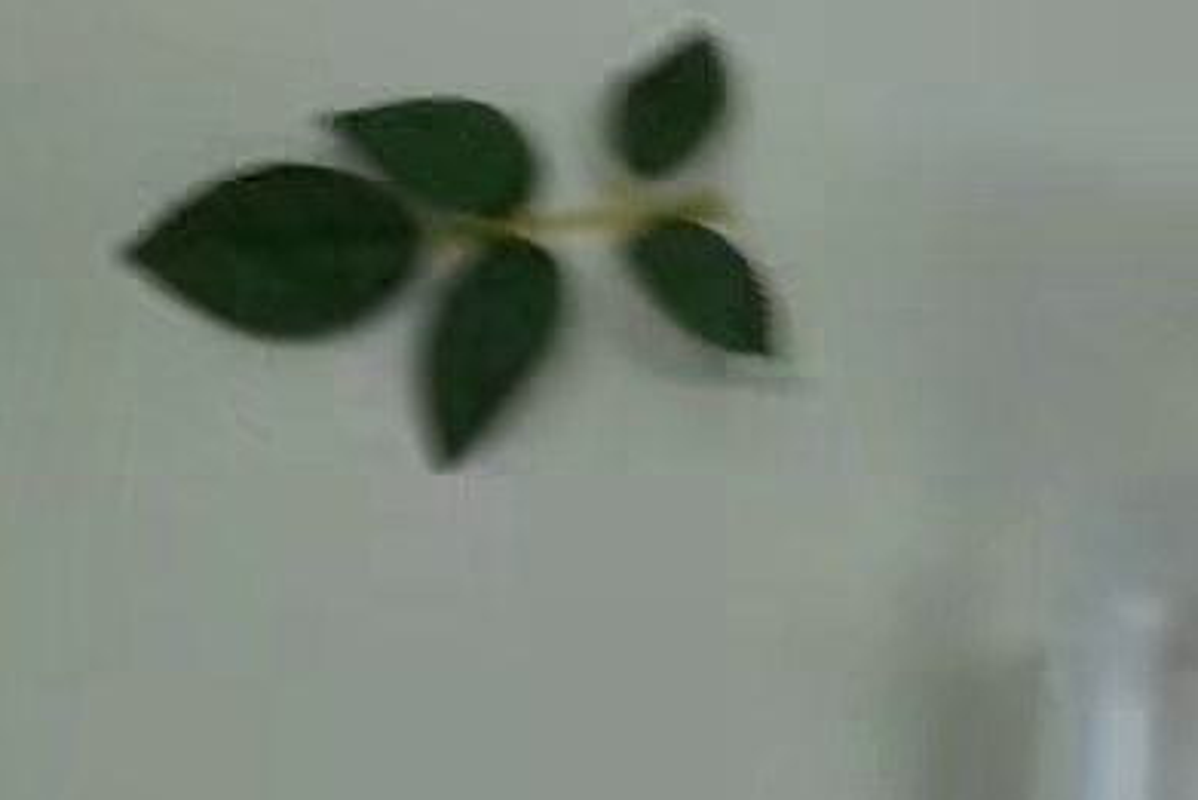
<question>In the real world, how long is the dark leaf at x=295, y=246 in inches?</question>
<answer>It comes to about 2.9 in.</answer>
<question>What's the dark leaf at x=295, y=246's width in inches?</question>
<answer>Around 1.7 in across.</answer>
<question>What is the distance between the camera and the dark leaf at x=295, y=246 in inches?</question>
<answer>I'd say 11.8 in.</answer>
